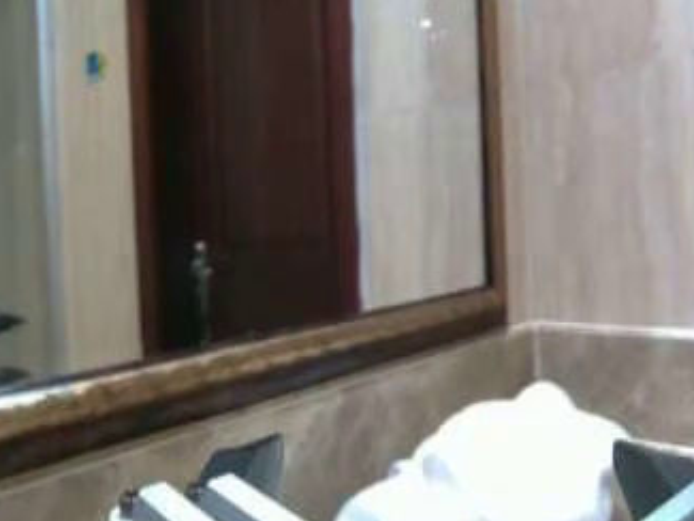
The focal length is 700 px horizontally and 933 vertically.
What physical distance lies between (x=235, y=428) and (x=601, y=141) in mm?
629

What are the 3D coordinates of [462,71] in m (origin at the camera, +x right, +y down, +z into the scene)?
(0.199, -0.244, 1.172)

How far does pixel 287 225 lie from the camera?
1598mm

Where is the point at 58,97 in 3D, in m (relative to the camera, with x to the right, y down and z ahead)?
(-0.841, -0.363, 2.108)

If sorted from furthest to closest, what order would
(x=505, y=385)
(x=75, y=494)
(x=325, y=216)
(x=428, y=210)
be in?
1. (x=325, y=216)
2. (x=428, y=210)
3. (x=505, y=385)
4. (x=75, y=494)

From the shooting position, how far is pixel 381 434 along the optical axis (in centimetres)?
81.3

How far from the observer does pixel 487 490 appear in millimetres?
635

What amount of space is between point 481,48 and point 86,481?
0.67 meters

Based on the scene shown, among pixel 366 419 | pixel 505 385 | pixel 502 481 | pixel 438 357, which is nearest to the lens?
pixel 502 481

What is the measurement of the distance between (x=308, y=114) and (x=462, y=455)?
0.95 m

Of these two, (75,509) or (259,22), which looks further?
(259,22)

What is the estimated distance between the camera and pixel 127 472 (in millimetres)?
593

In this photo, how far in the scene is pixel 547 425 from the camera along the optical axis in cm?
71.0

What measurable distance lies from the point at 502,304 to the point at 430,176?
0.960 feet

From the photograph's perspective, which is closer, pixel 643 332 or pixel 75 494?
pixel 75 494

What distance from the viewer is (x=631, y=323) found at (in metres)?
0.96

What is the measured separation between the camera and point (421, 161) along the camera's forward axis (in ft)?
4.01

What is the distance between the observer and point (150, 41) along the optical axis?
5.929 feet

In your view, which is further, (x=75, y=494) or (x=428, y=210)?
(x=428, y=210)

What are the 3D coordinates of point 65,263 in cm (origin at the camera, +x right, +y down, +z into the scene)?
(-81.3, 0.4, 209.8)

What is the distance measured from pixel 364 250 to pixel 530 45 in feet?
1.40

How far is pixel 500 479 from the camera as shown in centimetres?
63.9

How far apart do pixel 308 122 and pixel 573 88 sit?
66.6cm
